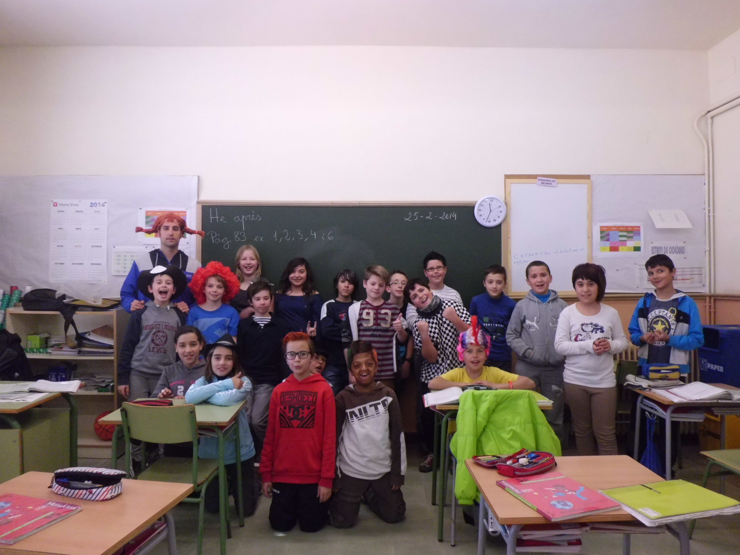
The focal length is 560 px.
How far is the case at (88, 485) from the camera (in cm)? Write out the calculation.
Endpoints: (51, 481), (122, 485)
Physical size ~ 22.3 cm
Apparent size = sqrt((122 - 51)**2 + (485 - 481)**2) = 71 px
Distance from the camera = focal length * physical size / apparent size = 560 * 22.3 / 71 = 175.9 cm
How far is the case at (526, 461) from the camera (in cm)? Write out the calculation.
Endpoints: (496, 466), (554, 459)
Physical size ~ 21.2 cm
Apparent size = sqrt((554 - 496)**2 + (466 - 459)**2) = 58 px
Distance from the camera = focal length * physical size / apparent size = 560 * 21.2 / 58 = 204.7 cm
